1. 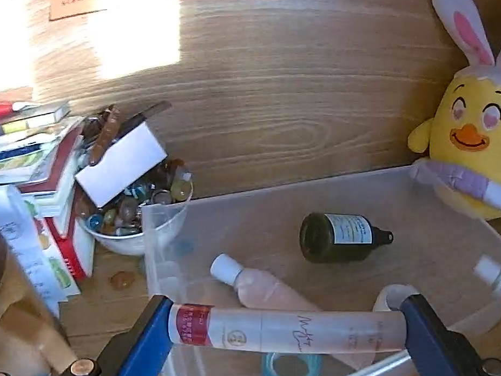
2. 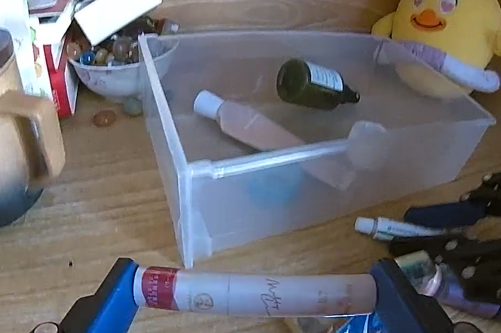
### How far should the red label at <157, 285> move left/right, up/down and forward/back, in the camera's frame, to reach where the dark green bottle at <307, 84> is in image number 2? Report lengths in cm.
Right by 7.5 cm; up by 11.2 cm; forward by 17.7 cm.

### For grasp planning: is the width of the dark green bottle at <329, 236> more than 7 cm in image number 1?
No.

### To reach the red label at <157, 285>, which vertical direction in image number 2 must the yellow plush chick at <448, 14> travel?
Down.

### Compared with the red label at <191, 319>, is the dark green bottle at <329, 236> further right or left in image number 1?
Right.

